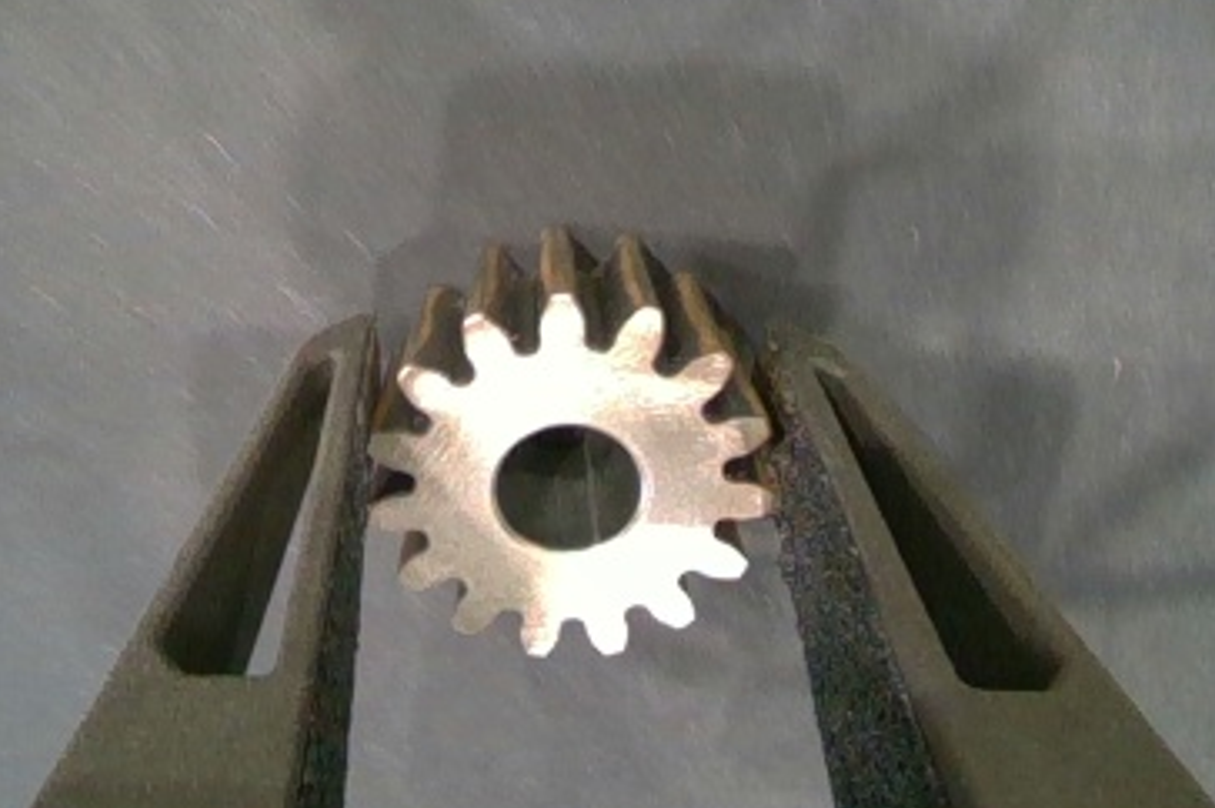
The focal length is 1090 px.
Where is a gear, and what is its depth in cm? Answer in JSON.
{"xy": [565, 412], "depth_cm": 11.4}
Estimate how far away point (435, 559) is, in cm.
12.2
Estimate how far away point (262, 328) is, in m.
0.13
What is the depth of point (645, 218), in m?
0.12
